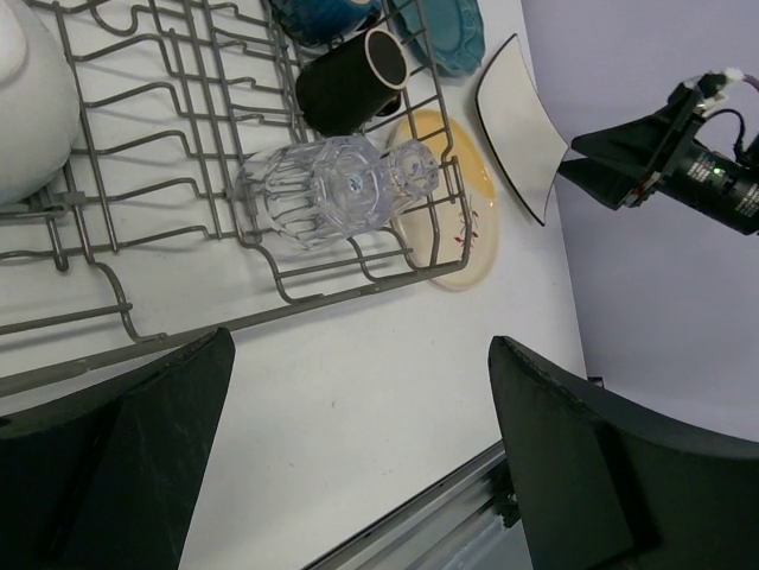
Compute the depth of the teal plate in camera coordinates. Give it in centimetres. Reply in plain English.
In this image, the depth of the teal plate is roughly 60.5 cm.
Give an estimate of the distance between the teal plate located at 454,20 and the dark mug located at 346,86. Give it in centimetres. Reply in plain English.
The estimated distance from the dark mug located at 346,86 to the teal plate located at 454,20 is 33.5 cm.
What's the grasp width for the dark mug located at 346,86? Give it in centimetres. Reply in plain English.
The span of the dark mug located at 346,86 from edge to edge is 5.8 cm.
Please report the distance between the lens and the dark mug located at 346,86. Give it in centimetres. Reply in plain English.
The dark mug located at 346,86 lies at roughly 36.1 cm from the camera.
The dark mug located at 346,86 length? Give it in centimetres. Reply in plain English.
Judging from the image, the dark mug located at 346,86 is about 9.4 cm long.
